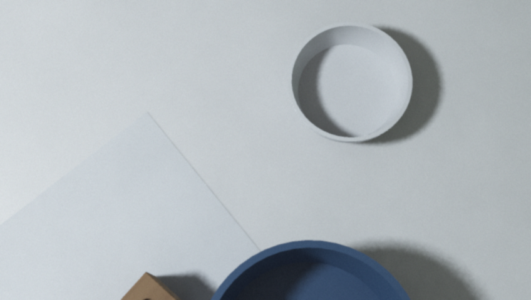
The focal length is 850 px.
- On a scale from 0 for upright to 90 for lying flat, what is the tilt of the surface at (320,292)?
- 90 degrees
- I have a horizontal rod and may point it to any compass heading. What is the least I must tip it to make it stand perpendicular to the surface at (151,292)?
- 90 degrees
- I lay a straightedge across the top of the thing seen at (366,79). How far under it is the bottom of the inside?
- 23 mm
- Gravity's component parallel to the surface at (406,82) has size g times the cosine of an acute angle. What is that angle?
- 10 degrees
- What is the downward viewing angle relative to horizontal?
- 78 degrees
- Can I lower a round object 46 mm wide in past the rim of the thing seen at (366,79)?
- yes
